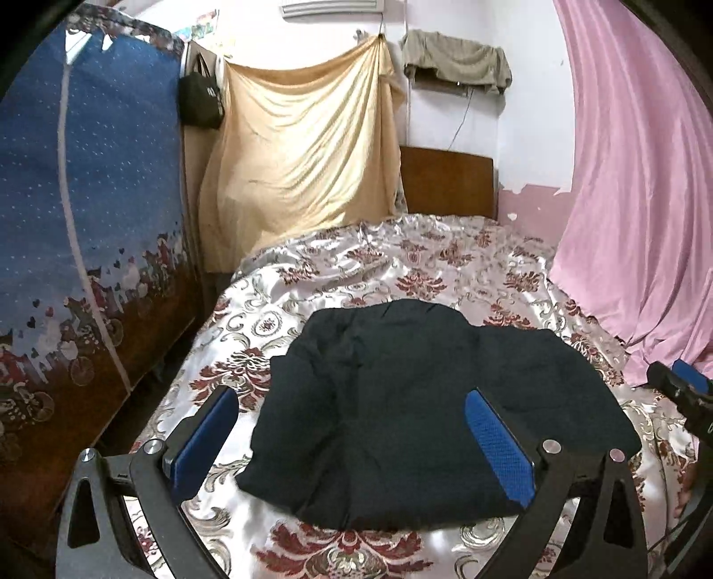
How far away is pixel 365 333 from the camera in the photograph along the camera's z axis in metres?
0.376

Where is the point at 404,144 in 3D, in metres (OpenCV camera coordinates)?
(0.372, -1.182, 1.664)

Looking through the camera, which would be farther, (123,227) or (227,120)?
(227,120)

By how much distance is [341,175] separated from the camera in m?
1.384

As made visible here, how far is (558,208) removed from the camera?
1.093 m

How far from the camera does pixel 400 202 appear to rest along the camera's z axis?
172.2cm

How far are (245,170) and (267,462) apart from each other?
1468mm

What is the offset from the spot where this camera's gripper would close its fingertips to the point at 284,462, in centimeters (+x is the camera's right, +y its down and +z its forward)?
(-6.4, 11.0, 9.6)

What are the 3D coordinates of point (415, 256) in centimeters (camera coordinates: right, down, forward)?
(22.5, -19.4, 95.3)

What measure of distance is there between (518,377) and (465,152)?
6.305 ft

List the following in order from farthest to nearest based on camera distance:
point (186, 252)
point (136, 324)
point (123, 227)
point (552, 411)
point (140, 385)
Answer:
point (186, 252) > point (140, 385) > point (136, 324) > point (123, 227) > point (552, 411)

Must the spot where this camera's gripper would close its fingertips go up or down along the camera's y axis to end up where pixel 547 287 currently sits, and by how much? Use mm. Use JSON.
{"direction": "up", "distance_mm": 113}

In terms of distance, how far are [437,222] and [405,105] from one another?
0.942m

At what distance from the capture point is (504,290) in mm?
785

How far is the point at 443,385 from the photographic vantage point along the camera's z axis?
0.287 m

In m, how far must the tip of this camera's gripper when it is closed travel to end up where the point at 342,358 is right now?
0.220

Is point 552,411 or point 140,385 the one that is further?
point 140,385

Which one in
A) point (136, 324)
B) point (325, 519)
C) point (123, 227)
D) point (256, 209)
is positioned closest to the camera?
point (325, 519)

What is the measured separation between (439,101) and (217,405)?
2199 mm

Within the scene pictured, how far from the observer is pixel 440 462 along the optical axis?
0.734 ft

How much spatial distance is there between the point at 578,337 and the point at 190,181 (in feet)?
5.790

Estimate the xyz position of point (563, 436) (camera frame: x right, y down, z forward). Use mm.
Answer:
(246, 147, 224)

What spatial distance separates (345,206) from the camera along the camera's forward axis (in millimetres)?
1348

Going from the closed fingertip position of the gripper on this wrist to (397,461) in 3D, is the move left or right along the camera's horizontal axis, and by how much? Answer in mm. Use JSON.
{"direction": "right", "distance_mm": 44}

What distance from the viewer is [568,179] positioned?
3.135 feet

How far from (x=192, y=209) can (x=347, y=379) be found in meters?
1.432

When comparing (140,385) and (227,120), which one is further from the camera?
(227,120)
